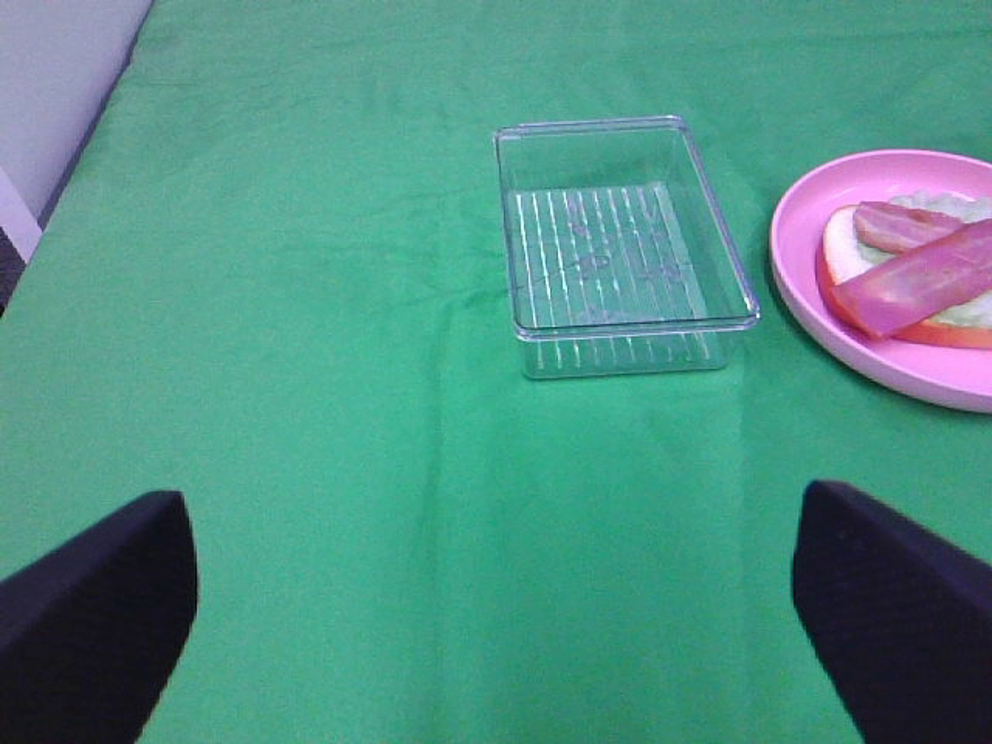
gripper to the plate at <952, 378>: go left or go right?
Going by the photo, right.
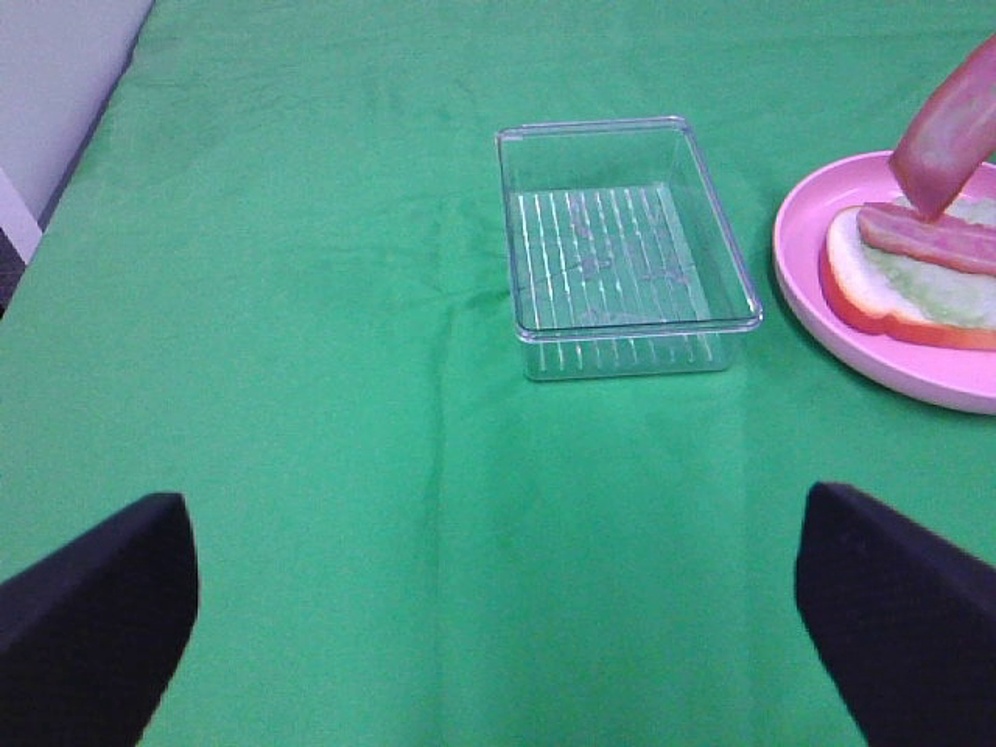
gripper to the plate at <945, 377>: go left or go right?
Going by the photo, right.
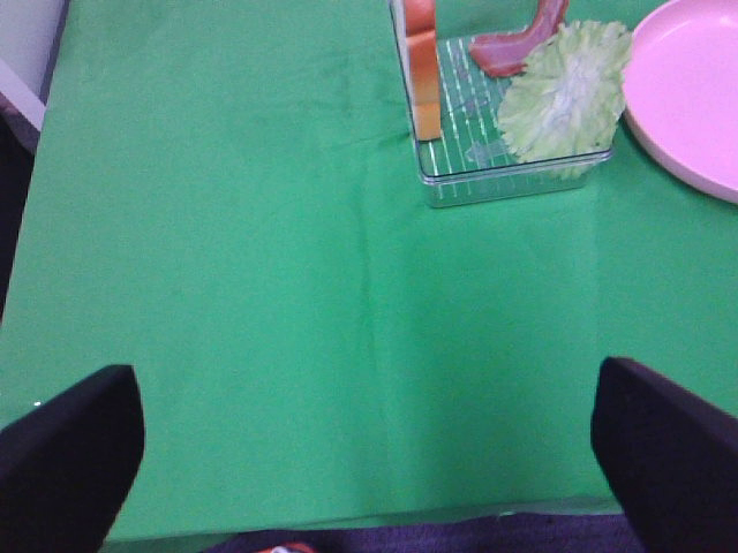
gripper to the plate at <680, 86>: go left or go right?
Going by the photo, right.
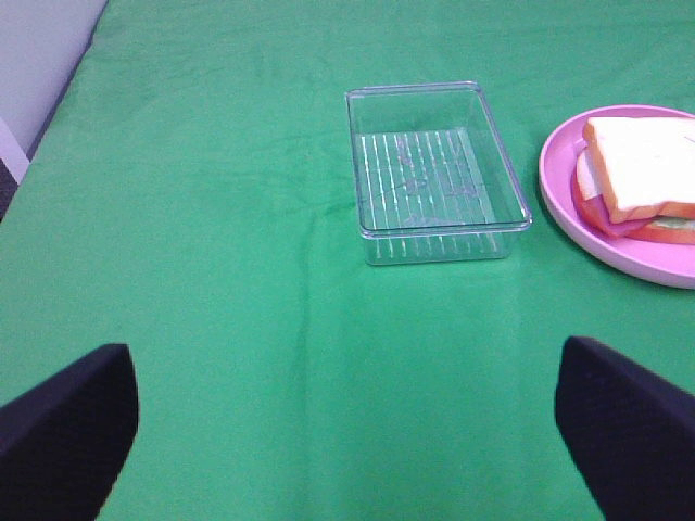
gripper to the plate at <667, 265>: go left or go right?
Going by the photo, right.
